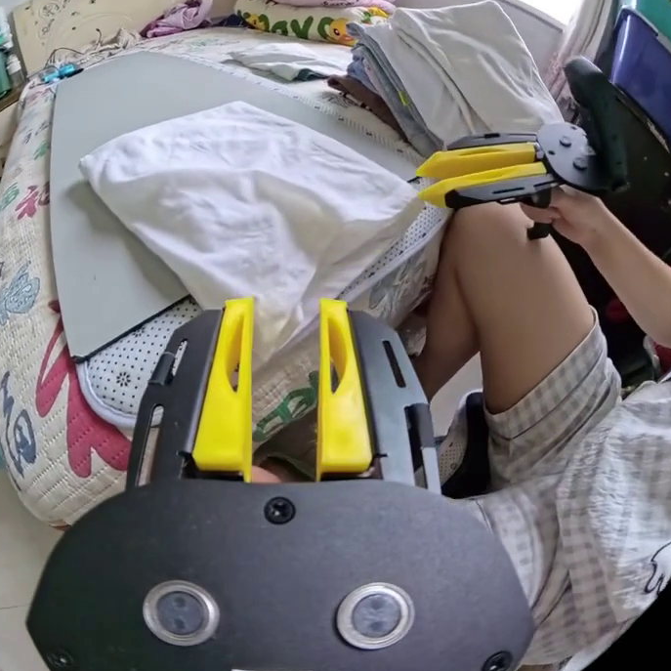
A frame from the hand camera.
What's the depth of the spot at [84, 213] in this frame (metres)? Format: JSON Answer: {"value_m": 0.23}
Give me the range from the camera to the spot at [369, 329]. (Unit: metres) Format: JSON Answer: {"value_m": 0.10}
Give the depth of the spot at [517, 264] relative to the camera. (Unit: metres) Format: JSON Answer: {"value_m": 0.35}
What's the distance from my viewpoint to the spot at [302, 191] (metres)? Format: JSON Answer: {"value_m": 0.27}
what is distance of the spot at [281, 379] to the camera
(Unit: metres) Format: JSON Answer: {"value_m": 0.29}
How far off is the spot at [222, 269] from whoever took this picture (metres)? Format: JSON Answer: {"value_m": 0.21}
